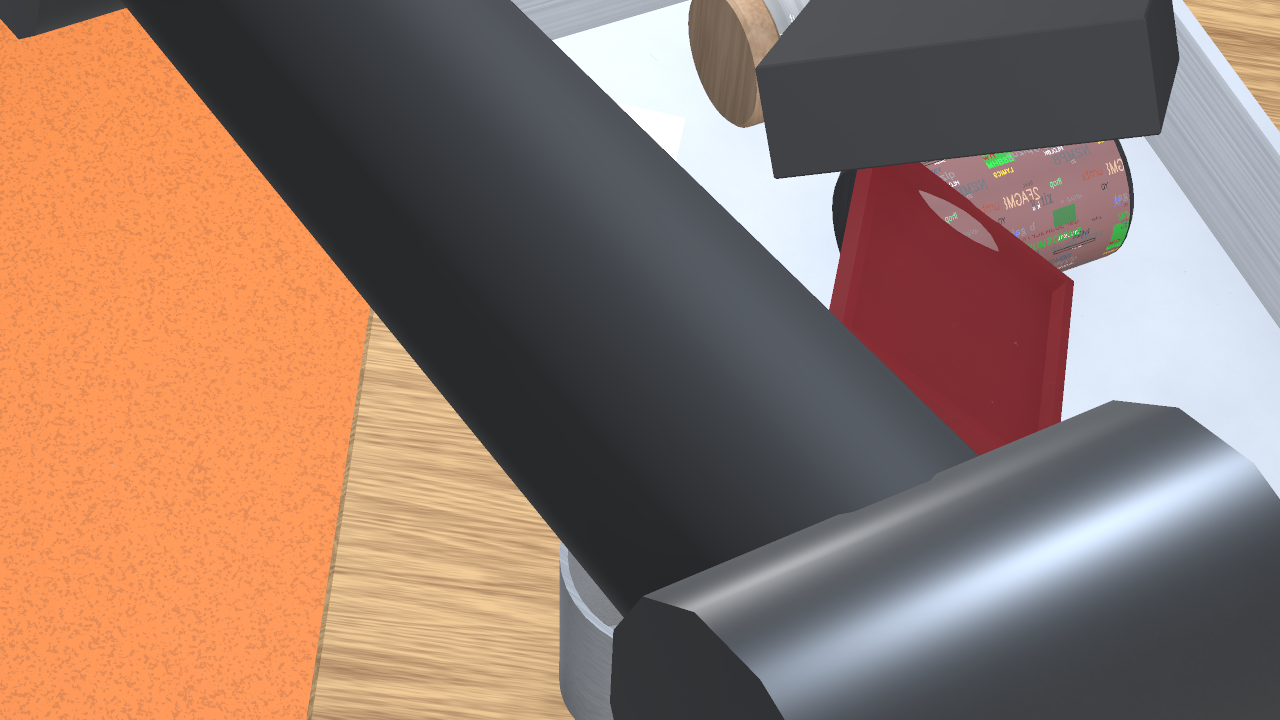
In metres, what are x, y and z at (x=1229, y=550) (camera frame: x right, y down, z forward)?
(0.097, 0.031, 0.474)

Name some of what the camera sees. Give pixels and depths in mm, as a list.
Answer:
- tray (954, 308): 1150 mm

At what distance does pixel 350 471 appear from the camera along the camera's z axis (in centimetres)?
116.2

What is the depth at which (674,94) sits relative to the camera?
50.86 inches

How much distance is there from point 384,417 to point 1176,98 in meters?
0.386

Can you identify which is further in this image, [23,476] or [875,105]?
[23,476]

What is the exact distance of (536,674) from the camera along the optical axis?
1122 millimetres

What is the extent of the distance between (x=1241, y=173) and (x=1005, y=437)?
214 mm

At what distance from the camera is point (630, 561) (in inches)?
20.75

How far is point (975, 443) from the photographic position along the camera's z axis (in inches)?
43.26

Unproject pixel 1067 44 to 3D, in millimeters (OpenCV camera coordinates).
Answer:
(161, -119, 1087)

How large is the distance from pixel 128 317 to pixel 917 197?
97.7 centimetres

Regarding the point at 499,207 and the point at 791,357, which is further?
the point at 499,207

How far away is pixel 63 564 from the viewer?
6.296 feet

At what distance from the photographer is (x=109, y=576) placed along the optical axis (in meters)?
1.919

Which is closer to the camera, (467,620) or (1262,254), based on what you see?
(467,620)

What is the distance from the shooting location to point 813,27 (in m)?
1.169

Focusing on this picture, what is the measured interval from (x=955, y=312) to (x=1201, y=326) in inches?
6.47
